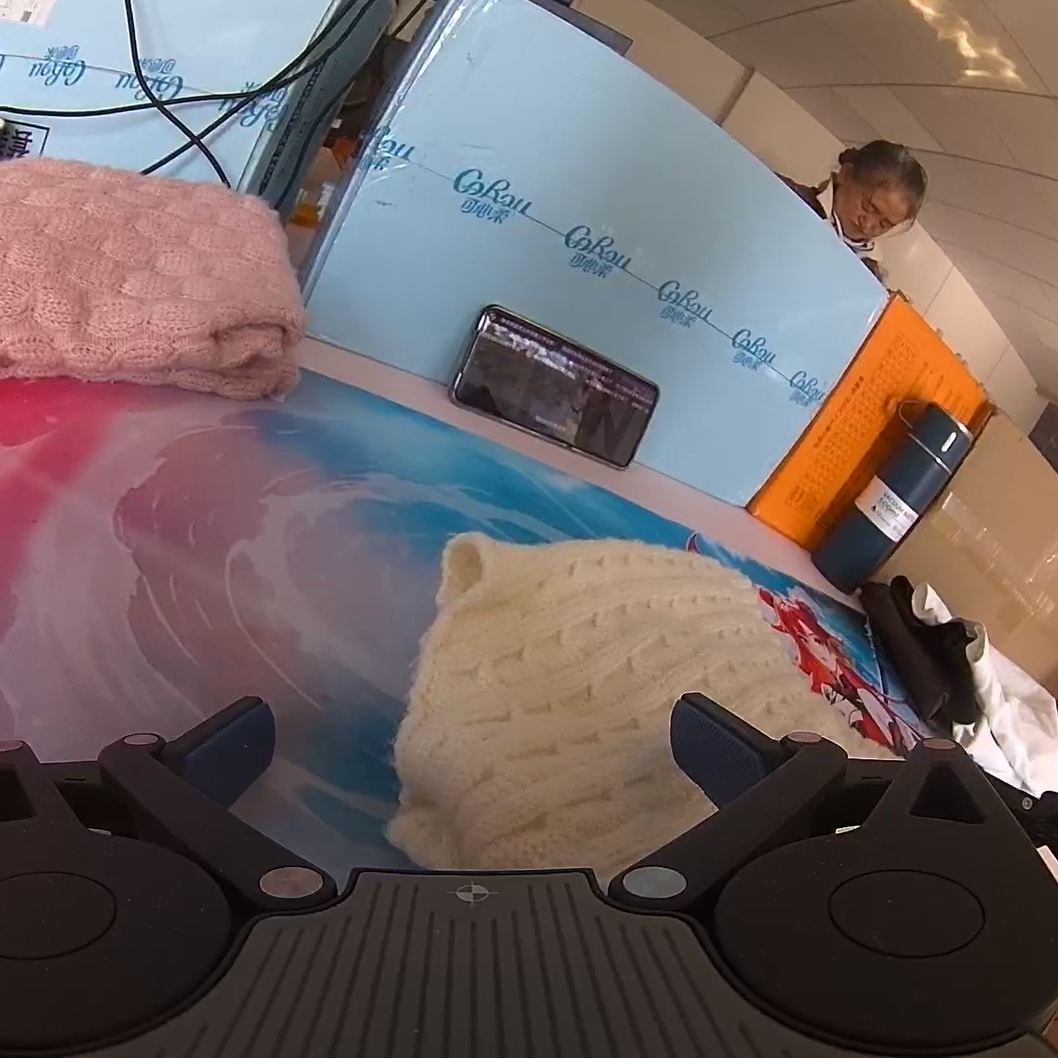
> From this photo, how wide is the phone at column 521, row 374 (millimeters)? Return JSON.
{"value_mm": 74}
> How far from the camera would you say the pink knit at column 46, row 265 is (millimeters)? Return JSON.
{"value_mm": 186}
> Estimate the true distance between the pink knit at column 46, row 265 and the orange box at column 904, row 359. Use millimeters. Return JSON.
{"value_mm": 700}
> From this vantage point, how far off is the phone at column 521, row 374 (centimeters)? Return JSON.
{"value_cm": 42.8}
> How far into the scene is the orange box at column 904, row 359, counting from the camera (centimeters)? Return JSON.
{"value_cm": 50.7}
